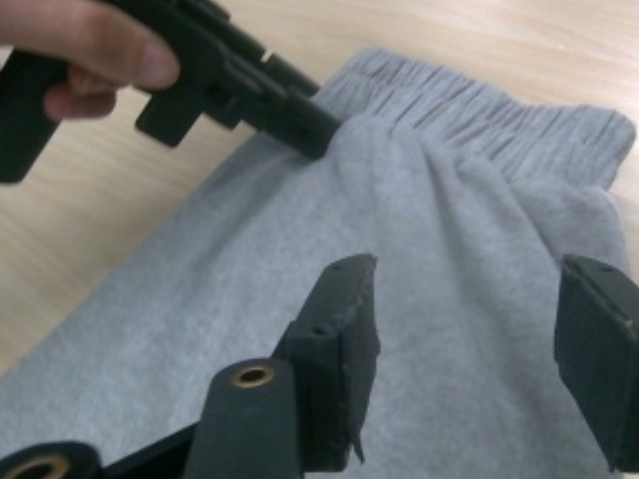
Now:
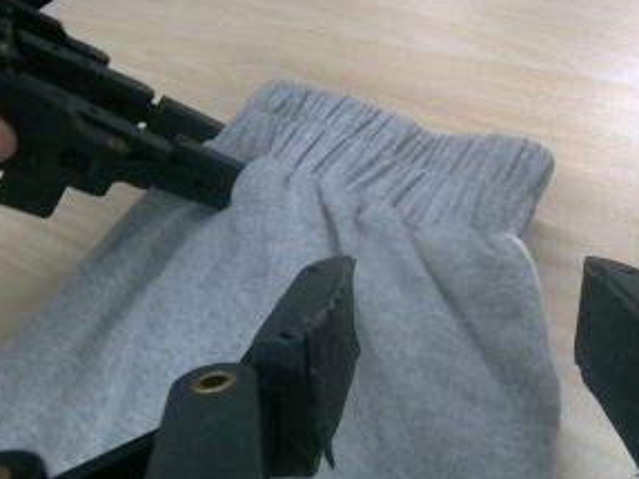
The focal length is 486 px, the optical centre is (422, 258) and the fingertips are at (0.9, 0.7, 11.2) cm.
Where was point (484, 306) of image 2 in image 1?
[576, 244]
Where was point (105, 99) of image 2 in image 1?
[235, 48]
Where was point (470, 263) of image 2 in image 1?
[565, 208]
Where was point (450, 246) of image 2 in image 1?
[546, 194]
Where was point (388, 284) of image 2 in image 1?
[488, 222]
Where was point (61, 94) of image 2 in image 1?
[212, 37]
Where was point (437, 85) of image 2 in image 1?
[512, 68]
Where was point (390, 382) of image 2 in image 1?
[489, 302]
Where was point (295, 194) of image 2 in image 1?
[397, 145]
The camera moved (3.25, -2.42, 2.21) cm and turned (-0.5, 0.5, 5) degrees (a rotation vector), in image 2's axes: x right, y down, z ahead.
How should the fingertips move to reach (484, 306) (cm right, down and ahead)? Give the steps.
In image 1: (576, 244)
Lens distortion: small
Corrected for the turn = (576, 244) rotated by (0.5, -0.5, -5) degrees = (569, 227)
Disparity in x = 569 − 484 = 85 px
Pixels from centre = 569 − 422 = 147 px
Depth = (focal length × move right − pixels from centre × move ahead) / disparity = (486 × 3.25 − 147 × 2.21) / 85 = (1579.5 − 324.87) / 85 = 1254.63 / 85 = 14.8 cm
Right of the camera = (x − centre x) × depth / focal length = (484 − 422) × 14.8 / 486 = 1.9 cm
Down from the camera = (y − centre y) × depth / focal length = (306 − 258) × 14.8 / 486 = 1.5 cm
From the fingertips = (right, down, depth) − fingertips = (1.9, 1.5, 14.8) − (0.9, 0.7, 11.2) = (1.0, 0.8, 3.6) cm
If I closed now, would that point be between the fingertips? no
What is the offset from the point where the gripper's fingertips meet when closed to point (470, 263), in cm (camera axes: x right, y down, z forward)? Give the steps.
In image 1: (565, 208)
Lens distortion: small
Corrected for the turn = (565, 208) rotated by (0.5, -0.5, -5) degrees = (555, 192)
Disparity in x = 555 − 470 = 85 px
Pixels from centre = 555 − 422 = 133 px
Depth = (focal length × move right − pixels from centre × move ahead) / disparity = (486 × 3.25 − 133 × 2.21) / 85 = (1579.5 − 293.93) / 85 = 1285.57 / 85 = 15.1 cm
Right of the camera = (x − centre x) × depth / focal length = (470 − 422) × 15.1 / 486 = 1.5 cm
Down from the camera = (y − centre y) × depth / focal length = (263 − 258) × 15.1 / 486 = 0.2 cm
From the fingertips = (right, down, depth) − fingertips = (1.5, 0.2, 15.1) − (0.9, 0.7, 11.2) = (0.6, -0.5, 3.9) cm
If I closed now, would that point be between the fingertips? no
